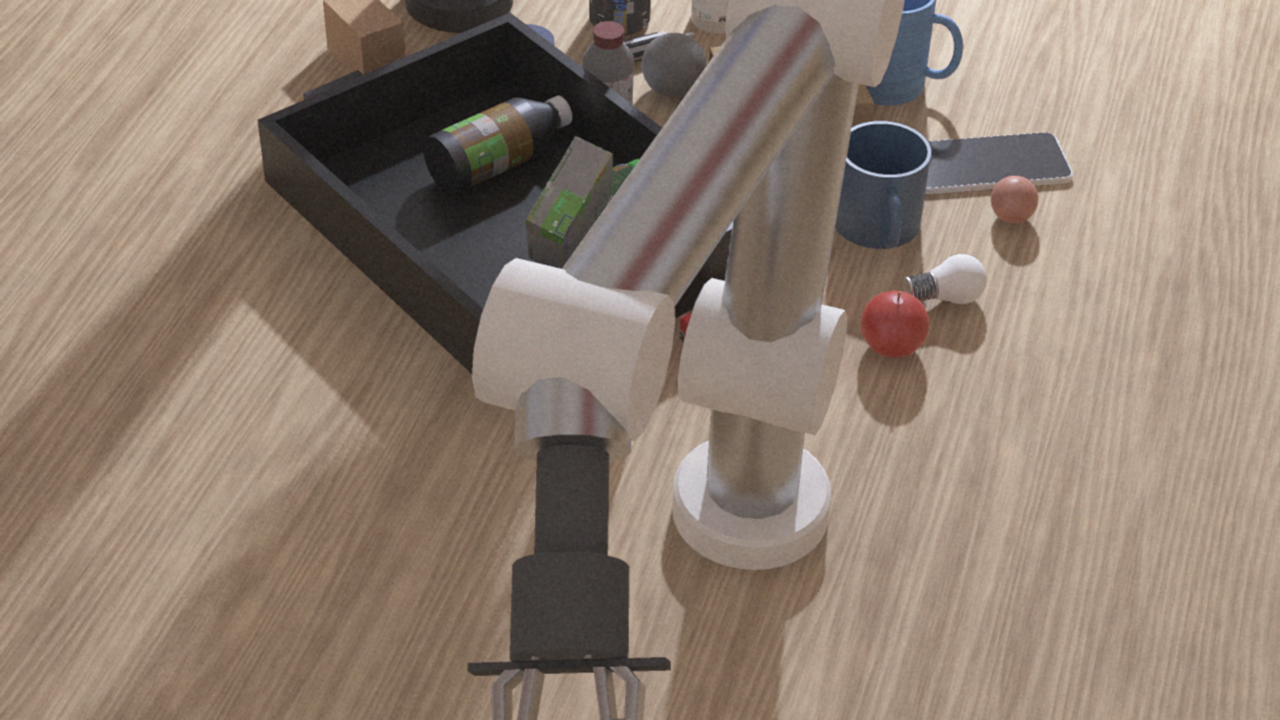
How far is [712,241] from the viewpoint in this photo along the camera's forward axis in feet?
4.725

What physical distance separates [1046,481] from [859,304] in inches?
10.42

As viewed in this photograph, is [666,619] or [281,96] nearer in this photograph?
[666,619]

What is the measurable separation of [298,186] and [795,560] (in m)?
0.629

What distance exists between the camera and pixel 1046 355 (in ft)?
6.327

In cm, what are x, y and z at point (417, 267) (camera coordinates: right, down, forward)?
(-19.7, -8.2, 189.0)

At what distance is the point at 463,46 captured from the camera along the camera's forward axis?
2.145m

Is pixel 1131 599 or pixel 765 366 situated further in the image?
pixel 1131 599

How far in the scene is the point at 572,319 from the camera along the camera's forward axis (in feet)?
4.508

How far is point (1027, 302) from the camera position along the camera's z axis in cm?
198.1

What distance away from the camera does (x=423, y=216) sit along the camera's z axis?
6.723 feet

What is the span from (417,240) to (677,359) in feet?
0.953

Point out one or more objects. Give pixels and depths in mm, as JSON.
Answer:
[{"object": "bulb", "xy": [949, 281], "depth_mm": 1948}, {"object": "box", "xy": [569, 204], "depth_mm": 1862}]

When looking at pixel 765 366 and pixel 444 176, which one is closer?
pixel 765 366

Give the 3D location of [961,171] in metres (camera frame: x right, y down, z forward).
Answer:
(0.318, -0.186, 2.110)

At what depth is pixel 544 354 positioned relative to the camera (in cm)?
137.4

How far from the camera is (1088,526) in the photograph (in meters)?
1.776

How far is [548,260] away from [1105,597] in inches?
22.44
